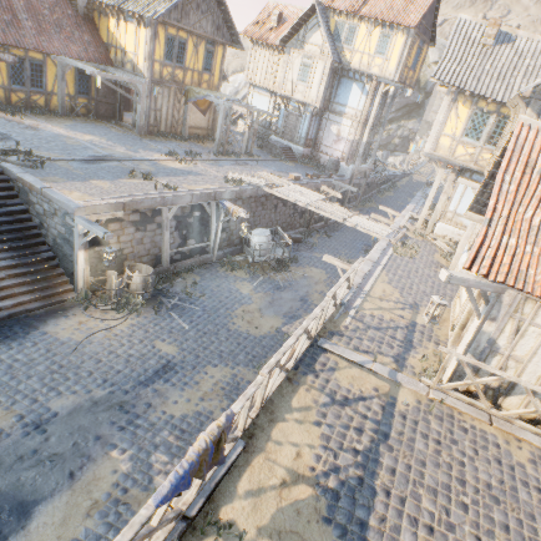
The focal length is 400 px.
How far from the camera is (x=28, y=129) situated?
1994 cm

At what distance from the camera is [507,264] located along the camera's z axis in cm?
770

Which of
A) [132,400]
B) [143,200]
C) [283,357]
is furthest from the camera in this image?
[143,200]

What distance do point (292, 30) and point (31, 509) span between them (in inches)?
1201

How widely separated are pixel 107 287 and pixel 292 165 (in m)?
17.7

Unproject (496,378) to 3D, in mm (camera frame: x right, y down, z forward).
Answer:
(4922, 2348, 8012)

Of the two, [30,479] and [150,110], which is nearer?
[30,479]

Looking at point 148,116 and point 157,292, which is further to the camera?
point 148,116

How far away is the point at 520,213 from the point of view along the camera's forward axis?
321 inches

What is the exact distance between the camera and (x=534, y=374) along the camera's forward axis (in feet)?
26.1

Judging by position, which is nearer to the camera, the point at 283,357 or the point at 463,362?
the point at 283,357

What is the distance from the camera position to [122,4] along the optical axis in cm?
2301

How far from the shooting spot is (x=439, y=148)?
19038mm

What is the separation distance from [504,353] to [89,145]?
19469 millimetres

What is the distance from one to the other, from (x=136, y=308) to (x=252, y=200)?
9.05 metres

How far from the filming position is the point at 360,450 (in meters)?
6.78

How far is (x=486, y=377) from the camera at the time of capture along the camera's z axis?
8430 millimetres

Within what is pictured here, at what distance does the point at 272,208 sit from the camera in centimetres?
2294

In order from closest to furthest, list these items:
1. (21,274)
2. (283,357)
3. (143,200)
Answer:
(283,357) < (21,274) < (143,200)

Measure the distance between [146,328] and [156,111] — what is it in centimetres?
1588

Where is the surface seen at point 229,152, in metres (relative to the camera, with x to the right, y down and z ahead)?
(-2.36, -7.23, 25.87)

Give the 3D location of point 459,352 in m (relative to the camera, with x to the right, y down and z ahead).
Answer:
(4.33, 1.88, 8.58)

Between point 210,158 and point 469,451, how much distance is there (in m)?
20.5
